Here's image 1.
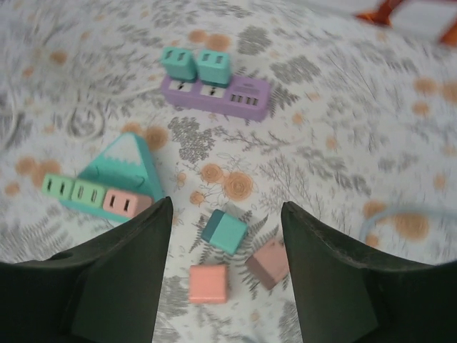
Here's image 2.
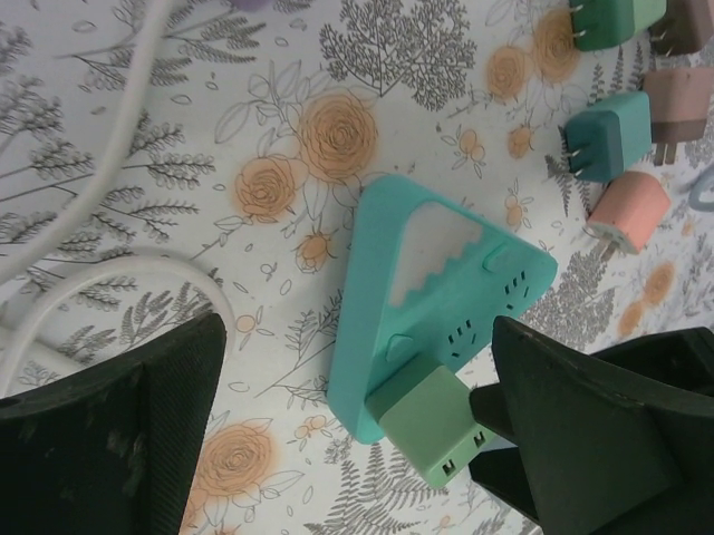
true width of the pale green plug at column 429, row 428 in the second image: 49 mm
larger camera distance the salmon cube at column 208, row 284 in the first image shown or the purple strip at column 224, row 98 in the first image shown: The purple strip
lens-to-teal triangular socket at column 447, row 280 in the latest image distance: 202 mm
